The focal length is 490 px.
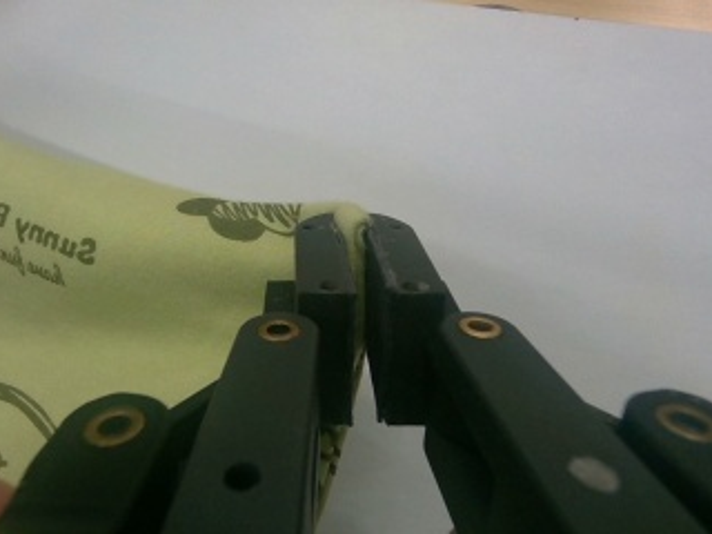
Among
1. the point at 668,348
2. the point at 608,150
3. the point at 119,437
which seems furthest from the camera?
the point at 608,150

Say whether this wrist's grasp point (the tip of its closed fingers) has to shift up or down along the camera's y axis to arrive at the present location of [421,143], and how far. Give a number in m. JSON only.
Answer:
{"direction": "up", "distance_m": 0.060}

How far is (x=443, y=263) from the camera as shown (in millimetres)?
177

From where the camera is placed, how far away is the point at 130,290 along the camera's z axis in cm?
13.0

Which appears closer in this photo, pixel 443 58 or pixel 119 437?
pixel 119 437

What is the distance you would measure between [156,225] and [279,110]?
125 millimetres

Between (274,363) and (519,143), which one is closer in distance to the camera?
(274,363)

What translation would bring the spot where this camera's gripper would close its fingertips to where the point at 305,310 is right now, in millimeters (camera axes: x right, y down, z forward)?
(-8, 1, -33)

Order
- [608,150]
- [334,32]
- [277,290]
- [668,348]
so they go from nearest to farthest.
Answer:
[277,290] < [668,348] < [608,150] < [334,32]

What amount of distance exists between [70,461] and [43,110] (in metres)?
0.277

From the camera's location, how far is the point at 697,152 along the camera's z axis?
0.644 feet

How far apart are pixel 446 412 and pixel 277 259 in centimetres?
5.9

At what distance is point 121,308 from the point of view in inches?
5.26

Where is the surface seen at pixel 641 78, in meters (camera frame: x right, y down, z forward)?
(0.126, -0.083, 0.224)

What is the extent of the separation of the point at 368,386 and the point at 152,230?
0.080 metres

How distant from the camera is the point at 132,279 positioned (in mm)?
129

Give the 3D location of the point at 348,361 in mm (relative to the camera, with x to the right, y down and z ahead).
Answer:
(-1, 16, 83)

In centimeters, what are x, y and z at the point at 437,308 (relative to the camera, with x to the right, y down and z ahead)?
(1.3, 0.7, 8.0)

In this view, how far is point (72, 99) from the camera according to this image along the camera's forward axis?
261 millimetres

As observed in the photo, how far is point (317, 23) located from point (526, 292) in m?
0.204

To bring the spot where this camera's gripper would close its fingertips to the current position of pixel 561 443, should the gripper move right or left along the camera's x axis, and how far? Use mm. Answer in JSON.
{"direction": "right", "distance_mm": 23}

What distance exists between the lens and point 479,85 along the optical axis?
23.3 centimetres

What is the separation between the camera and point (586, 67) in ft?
0.764

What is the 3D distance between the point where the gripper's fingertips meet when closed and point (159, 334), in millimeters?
60

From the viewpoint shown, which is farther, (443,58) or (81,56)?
(81,56)

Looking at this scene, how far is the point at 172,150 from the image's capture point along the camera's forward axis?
0.737 ft
